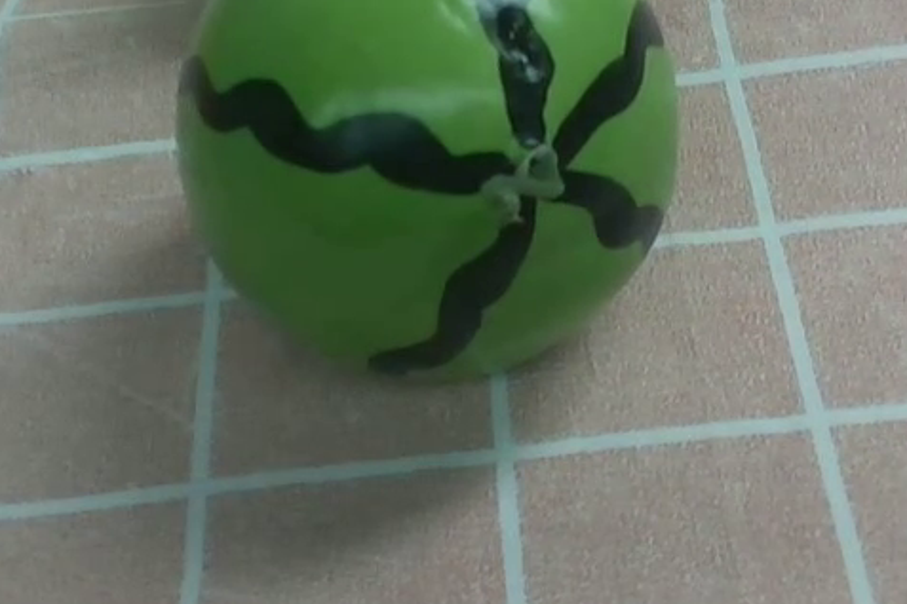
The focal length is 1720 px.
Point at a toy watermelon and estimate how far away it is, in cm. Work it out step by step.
Position in the image: (430, 97)
Opposite edges: (177, 126), (675, 126)
Size in pixels = 675 - 177 = 498 px
Real size ≈ 7.3 cm
Depth = focal length × real size / size in pixels = 1720 × 7.3 / 498 = 25.2 cm
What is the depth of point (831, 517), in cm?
25.7
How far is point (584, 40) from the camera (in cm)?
24.0
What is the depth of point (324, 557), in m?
0.265
